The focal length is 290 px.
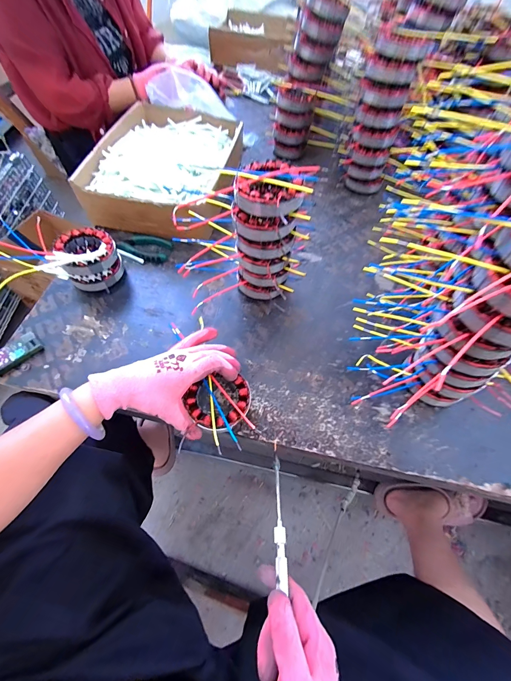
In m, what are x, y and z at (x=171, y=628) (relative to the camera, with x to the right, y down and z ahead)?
(-0.103, 0.355, 0.359)

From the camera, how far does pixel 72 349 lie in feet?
1.438

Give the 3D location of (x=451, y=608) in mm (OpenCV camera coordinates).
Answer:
(279, 381, 413)

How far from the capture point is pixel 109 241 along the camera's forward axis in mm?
466

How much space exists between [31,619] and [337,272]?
61.8cm

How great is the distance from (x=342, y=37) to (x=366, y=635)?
119.8 cm

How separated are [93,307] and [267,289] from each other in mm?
288

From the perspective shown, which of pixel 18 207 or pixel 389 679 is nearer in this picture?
pixel 389 679

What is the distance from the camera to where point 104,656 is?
1.020 feet

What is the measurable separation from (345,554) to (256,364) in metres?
0.678

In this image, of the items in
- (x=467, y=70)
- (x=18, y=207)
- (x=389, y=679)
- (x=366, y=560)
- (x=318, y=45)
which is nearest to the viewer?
(x=389, y=679)

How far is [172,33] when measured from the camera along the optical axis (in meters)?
1.235

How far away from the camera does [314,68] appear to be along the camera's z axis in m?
0.643

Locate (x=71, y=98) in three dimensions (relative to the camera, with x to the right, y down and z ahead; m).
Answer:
(-0.460, -0.605, 0.729)

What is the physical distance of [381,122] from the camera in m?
0.564

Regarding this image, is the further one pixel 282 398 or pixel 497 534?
pixel 497 534

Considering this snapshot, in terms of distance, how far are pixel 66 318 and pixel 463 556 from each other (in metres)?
1.111

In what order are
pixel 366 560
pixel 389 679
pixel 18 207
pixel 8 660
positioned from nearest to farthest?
pixel 8 660
pixel 389 679
pixel 366 560
pixel 18 207

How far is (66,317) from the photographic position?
1.523ft

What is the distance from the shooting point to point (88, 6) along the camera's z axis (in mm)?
703

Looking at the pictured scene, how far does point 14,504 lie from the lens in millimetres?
281

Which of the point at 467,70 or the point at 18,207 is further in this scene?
the point at 18,207

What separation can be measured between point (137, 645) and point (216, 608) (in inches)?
19.97
